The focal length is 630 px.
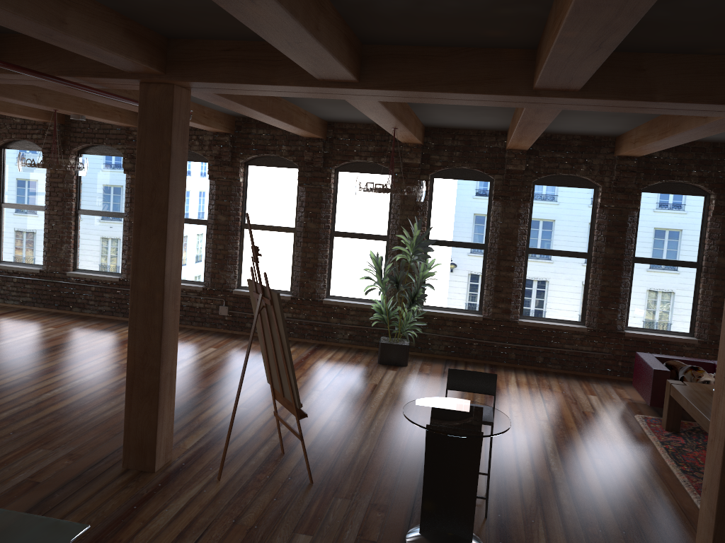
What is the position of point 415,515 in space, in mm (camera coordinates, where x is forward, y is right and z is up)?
(4659, 397, -2032)

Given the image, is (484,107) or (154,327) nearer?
(154,327)

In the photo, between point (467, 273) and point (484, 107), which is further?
point (467, 273)

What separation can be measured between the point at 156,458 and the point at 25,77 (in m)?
3.23

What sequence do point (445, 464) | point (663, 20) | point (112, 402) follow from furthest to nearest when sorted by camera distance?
1. point (112, 402)
2. point (445, 464)
3. point (663, 20)

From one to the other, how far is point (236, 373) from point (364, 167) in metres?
3.65

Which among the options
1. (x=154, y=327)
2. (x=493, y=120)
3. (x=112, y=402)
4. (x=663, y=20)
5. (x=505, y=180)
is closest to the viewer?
(x=663, y=20)

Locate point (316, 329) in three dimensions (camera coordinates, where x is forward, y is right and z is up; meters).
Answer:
(9.69, -0.71, -1.34)

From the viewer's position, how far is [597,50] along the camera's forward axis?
9.91 feet

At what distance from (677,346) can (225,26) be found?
7.56 metres

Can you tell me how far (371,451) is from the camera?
18.9 ft

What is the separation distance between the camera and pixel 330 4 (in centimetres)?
344

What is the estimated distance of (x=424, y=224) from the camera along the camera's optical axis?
934cm

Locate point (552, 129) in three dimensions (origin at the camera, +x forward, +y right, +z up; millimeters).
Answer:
(8287, 2512, 1502)

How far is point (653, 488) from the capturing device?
543 cm

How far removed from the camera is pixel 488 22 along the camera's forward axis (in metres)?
3.61

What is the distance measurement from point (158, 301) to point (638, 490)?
14.2 ft

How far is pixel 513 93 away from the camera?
420cm

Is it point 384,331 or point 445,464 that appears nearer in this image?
point 445,464

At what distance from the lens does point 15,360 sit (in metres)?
7.71

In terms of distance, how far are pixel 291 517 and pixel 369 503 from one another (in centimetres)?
63

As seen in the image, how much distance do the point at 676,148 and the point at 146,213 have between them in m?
7.06

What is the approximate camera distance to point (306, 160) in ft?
30.7
